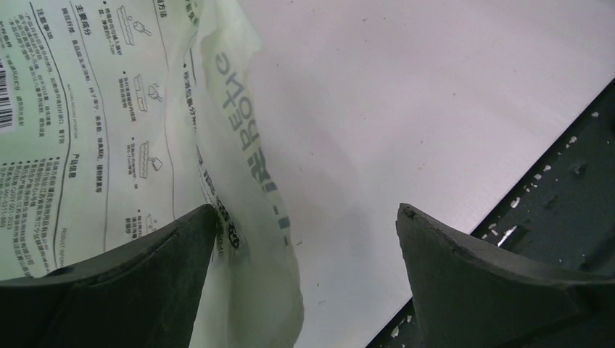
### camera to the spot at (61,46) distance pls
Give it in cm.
~21.0 cm

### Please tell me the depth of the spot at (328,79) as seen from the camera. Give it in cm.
~21.0 cm

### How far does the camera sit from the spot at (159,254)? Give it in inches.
~3.6 in

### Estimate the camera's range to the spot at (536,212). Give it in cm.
~17.3 cm

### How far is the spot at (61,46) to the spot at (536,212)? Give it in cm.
~31.8 cm

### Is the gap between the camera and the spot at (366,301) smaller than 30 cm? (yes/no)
yes

